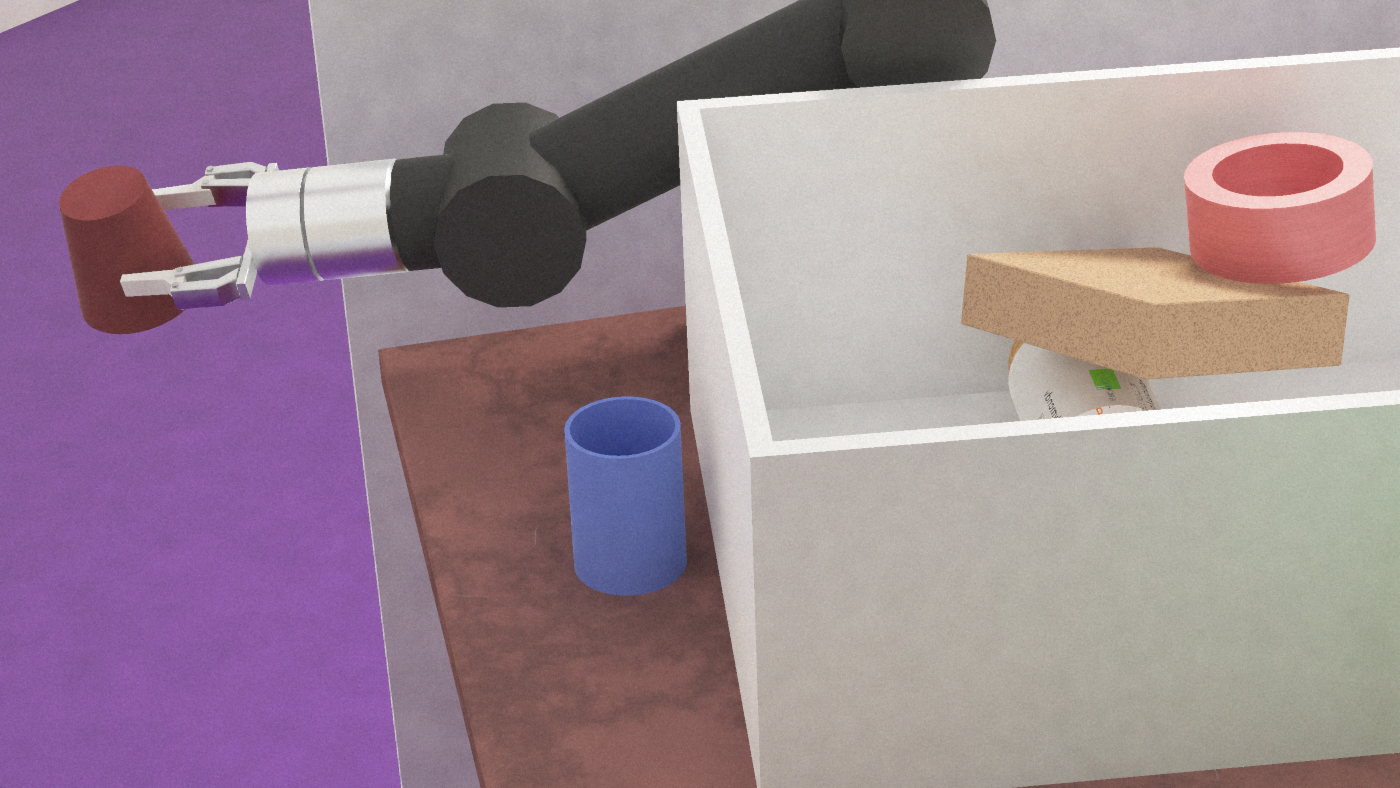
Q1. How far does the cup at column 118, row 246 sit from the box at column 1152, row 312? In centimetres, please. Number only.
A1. 67

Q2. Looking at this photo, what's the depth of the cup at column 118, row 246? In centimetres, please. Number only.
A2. 178

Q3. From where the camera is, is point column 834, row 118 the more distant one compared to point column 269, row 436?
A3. Nope

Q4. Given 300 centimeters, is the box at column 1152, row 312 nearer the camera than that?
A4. Yep

